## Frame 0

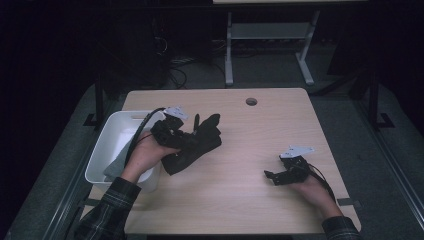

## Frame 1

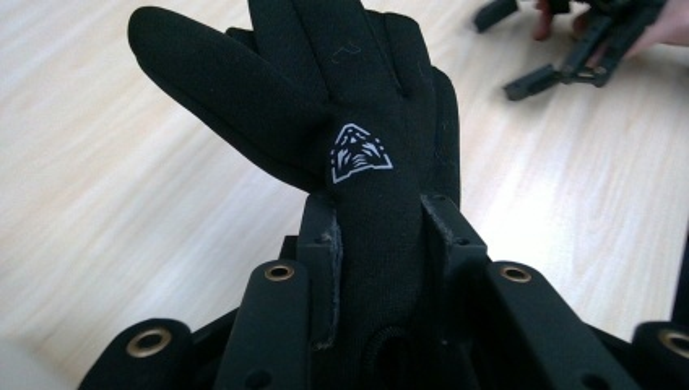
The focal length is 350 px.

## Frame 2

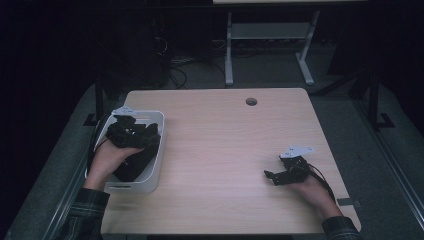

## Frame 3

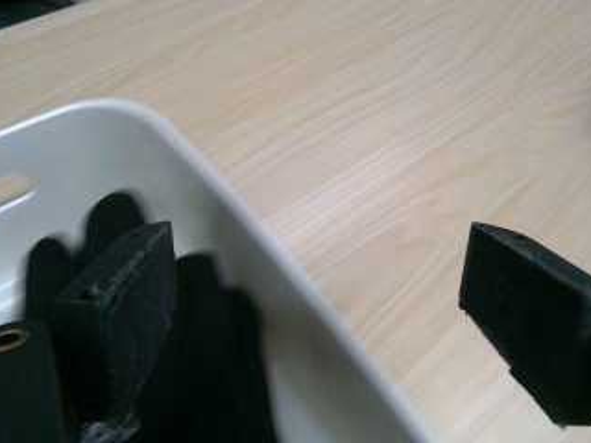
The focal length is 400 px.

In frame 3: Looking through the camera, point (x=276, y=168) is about 11.7 in away.
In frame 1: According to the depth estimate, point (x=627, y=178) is 11.7 in from the camera.
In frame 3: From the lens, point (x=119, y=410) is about 2.7 in away.
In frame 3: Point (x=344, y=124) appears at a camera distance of 12.8 in.
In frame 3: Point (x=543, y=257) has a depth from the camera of 3.1 in.
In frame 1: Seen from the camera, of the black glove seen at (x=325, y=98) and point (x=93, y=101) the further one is point (x=93, y=101).
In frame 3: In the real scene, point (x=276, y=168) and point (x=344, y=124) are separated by 2.8 in, point to point.
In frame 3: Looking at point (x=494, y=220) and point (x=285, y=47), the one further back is point (x=285, y=47).
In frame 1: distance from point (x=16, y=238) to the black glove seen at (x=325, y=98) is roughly 9.6 in
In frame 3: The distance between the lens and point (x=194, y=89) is 12.8 in.
